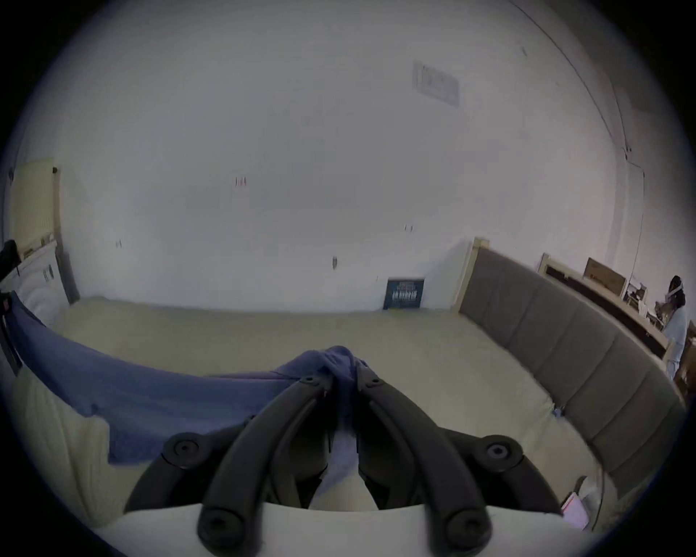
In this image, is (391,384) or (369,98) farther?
(369,98)

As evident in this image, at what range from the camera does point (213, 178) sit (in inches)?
20.80

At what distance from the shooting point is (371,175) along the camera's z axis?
620 millimetres

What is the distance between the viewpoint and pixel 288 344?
22.00 inches

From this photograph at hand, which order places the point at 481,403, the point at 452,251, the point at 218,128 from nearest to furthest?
1. the point at 481,403
2. the point at 218,128
3. the point at 452,251

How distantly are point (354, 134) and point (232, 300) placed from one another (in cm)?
73.7

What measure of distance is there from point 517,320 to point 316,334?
67.5cm

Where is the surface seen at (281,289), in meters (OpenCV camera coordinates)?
(-0.249, 0.039, 0.738)

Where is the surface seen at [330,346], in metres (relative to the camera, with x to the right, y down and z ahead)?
(-0.052, 0.194, 0.569)

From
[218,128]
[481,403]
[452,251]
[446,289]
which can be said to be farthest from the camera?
[446,289]

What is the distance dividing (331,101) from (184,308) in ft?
3.023

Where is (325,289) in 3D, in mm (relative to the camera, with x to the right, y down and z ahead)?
(-86, 40, 770)

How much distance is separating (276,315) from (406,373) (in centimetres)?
46.4

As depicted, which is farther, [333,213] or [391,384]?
[333,213]

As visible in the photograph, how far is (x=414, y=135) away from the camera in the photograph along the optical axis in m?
0.573

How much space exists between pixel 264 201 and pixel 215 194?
0.591 feet

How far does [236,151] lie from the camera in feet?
1.664

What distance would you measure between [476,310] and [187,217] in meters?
1.167

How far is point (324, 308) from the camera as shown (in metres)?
0.796

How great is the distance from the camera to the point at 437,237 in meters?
0.753

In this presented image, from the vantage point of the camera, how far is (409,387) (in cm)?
44.0

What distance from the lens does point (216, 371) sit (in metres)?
0.425
